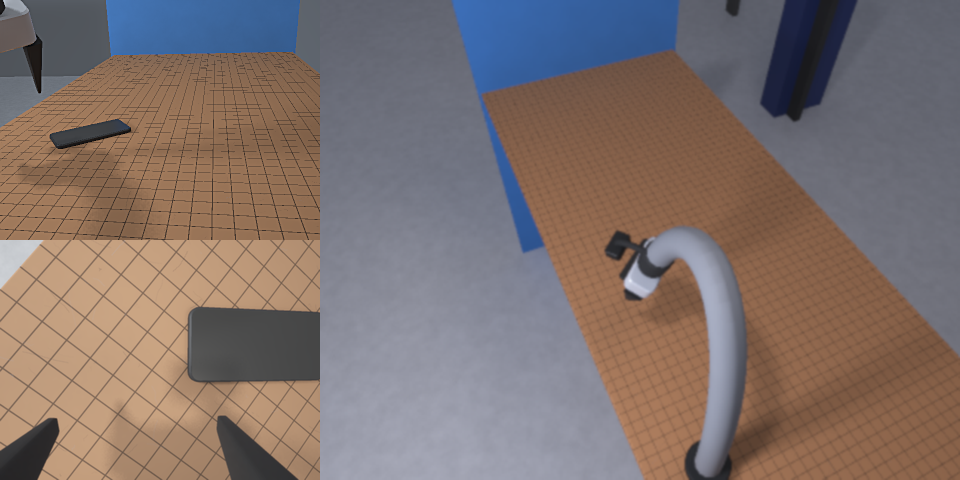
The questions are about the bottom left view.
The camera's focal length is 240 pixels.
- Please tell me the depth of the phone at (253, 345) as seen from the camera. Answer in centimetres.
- About 23.2 cm.
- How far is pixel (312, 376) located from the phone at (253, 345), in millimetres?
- About 73 mm.
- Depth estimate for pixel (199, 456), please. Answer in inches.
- About 9.2 in.
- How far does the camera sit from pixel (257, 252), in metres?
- About 0.240 m.
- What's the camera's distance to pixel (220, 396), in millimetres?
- About 236 mm.
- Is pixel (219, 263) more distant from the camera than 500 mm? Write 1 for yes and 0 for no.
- 0
